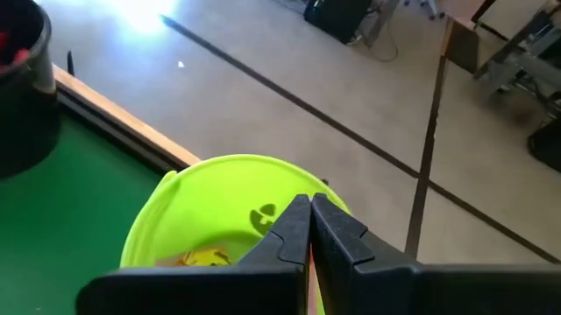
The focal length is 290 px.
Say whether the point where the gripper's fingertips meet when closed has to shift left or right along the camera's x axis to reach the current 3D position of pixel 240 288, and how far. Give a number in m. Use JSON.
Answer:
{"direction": "left", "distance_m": 0.016}

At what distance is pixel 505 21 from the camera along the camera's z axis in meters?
3.790

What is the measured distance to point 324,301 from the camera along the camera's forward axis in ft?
0.271

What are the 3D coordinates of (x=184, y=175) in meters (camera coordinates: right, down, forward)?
(-0.063, 0.011, 0.177)

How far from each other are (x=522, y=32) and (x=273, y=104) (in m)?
2.551

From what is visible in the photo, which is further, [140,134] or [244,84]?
[244,84]

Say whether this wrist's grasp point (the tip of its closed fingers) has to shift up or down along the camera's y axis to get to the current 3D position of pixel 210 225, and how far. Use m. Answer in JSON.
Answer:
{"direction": "down", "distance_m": 0.040}

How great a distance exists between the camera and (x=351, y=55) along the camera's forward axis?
96.73 inches

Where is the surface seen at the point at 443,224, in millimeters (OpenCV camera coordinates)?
(922, 388, 1639)

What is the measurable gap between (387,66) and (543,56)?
1.281 meters

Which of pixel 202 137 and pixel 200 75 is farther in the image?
pixel 200 75

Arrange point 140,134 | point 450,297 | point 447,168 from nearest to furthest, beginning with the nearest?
point 450,297, point 140,134, point 447,168

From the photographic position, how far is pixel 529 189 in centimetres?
218.1

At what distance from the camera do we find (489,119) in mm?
2662

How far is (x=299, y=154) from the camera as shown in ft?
5.157

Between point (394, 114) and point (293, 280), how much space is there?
2.286 meters

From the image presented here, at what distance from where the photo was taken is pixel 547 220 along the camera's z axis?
2019 millimetres

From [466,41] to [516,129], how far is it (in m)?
1.596

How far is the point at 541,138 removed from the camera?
8.349ft

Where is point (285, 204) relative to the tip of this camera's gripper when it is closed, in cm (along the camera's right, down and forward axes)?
(-1.0, 2.0, 12.3)

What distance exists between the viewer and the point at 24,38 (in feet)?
0.756

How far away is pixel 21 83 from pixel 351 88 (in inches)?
83.39

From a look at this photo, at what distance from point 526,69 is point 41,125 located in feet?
10.835

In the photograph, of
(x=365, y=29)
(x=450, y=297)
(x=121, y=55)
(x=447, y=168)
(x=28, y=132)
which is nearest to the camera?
(x=450, y=297)

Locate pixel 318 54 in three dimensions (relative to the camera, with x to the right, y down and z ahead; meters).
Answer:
(0.268, -0.829, 2.277)

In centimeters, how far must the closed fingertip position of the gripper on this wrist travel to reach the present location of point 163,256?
13.5

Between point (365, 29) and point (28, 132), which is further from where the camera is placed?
point (365, 29)
